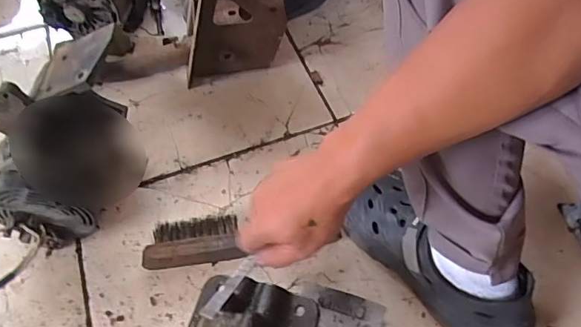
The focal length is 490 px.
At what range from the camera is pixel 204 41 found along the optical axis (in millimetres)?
699

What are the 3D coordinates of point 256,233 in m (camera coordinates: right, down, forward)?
(-0.029, 0.059, 0.417)

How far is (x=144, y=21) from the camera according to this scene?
0.87 metres

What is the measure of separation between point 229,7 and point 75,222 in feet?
1.19

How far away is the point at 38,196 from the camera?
55.9 centimetres

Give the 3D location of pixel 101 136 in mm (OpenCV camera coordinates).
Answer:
(-235, -35, 604)

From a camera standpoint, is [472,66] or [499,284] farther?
[499,284]

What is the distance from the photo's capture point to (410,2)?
15.65 inches

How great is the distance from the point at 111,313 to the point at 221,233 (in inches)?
6.44

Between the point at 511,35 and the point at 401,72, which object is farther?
the point at 401,72

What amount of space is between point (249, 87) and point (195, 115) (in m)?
0.10

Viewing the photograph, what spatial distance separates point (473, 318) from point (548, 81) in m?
0.32

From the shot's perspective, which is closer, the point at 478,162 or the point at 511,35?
the point at 511,35

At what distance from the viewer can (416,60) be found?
13.16 inches

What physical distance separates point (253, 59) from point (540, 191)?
0.46 meters

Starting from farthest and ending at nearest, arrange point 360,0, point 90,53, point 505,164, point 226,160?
point 360,0 > point 226,160 > point 90,53 > point 505,164

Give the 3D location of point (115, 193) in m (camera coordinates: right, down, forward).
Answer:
(-0.237, 0.041, 0.661)

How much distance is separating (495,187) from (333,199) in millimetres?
172

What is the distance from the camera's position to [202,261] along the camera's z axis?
2.067ft

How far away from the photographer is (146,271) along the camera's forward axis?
62.4 cm

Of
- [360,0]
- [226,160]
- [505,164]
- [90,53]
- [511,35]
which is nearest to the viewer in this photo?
[511,35]

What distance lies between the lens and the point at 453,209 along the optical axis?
47.5 cm

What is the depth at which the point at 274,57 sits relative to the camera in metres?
0.79
